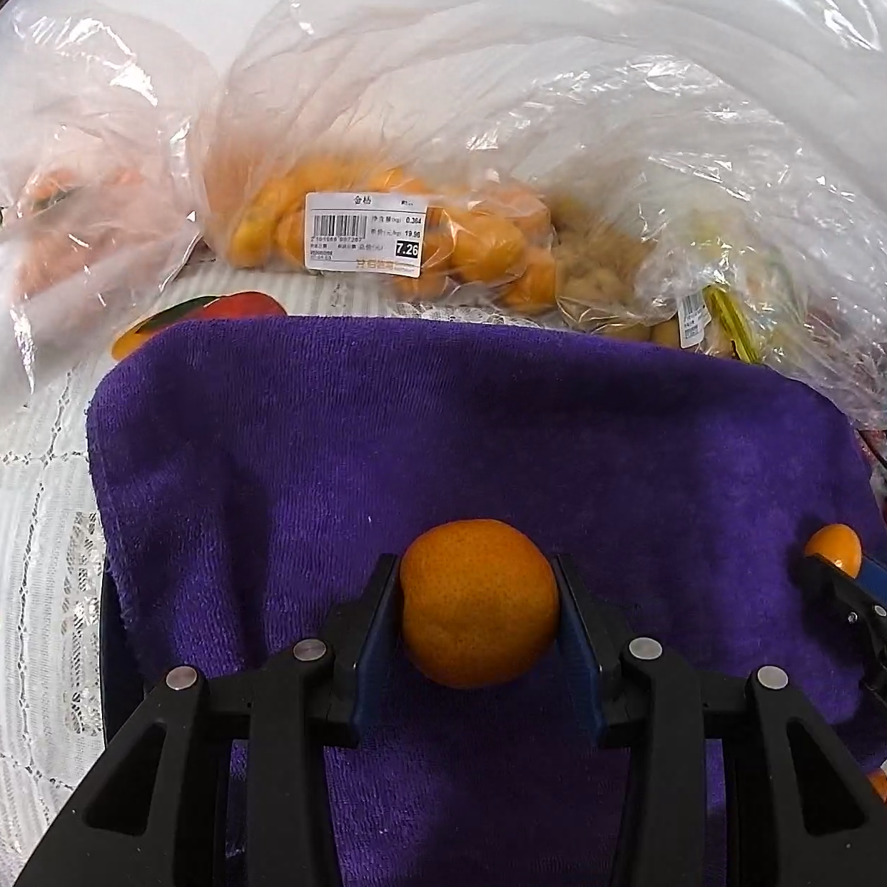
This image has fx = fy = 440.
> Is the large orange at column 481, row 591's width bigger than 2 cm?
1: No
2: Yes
2
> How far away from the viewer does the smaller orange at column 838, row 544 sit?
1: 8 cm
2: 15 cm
2
